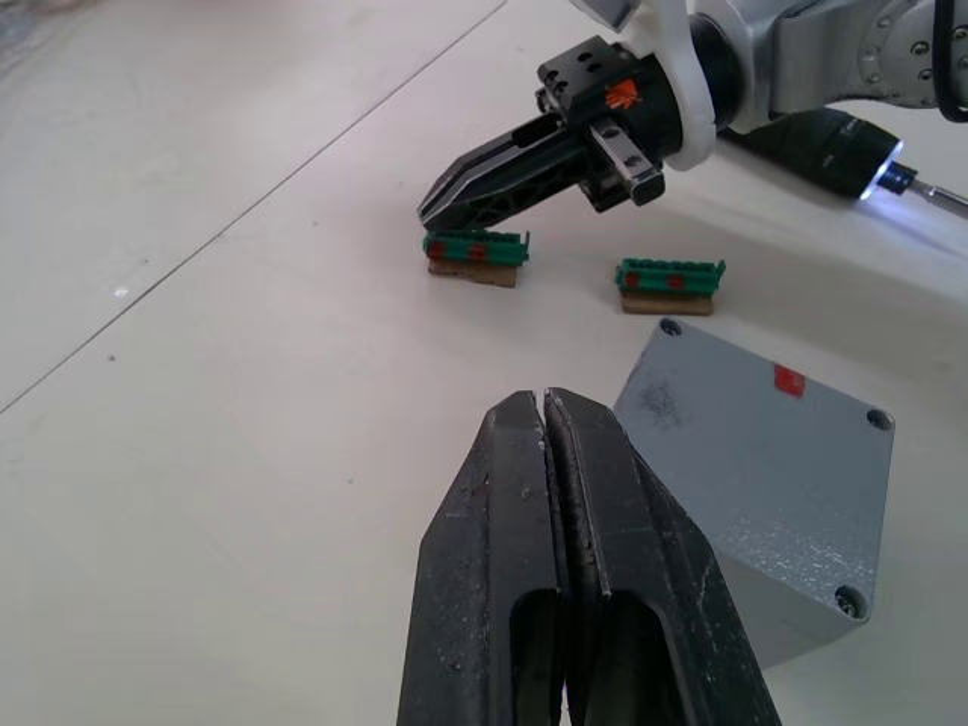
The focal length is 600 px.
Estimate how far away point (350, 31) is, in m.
0.420
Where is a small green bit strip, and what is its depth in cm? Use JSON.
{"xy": [478, 254], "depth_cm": 27.2}
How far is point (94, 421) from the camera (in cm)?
21.8
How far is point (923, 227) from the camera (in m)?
0.337
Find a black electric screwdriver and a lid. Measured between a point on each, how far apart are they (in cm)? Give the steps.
Black electric screwdriver: pixel (840, 144), depth ~ 32.5 cm
Lid: pixel (757, 439), depth ~ 17.1 cm
Difference in the image plane ~ 18.4 cm
Depth difference = 32.5 - 17.1 = 15.4 cm
Distance = sqrt(difference in the image plane**2 + depth difference**2) = sqrt(18.4**2 + 15.4**2) = 24.0 cm
